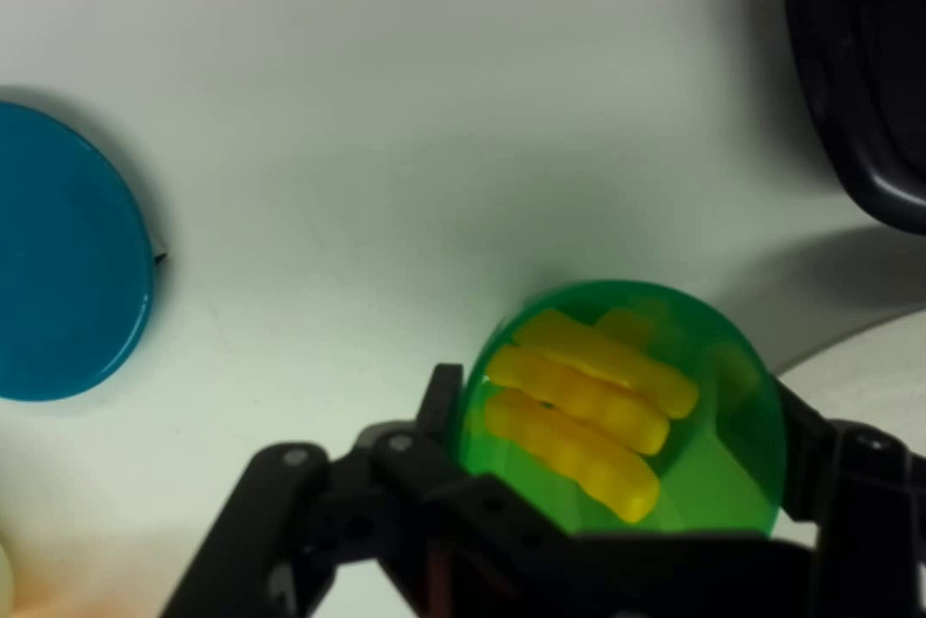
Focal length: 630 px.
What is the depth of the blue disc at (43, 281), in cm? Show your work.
True size ≈ 9.5 cm
Edge pixels: (43, 113), (43, 401)
Size in pixels = 401 - 113 = 288 px
Distance = focal length · true size / size in pixels = 630 · 9.5 / 288 = 20.8 cm
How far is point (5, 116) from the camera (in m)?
0.20
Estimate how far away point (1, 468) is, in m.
0.23
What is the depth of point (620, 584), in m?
0.07
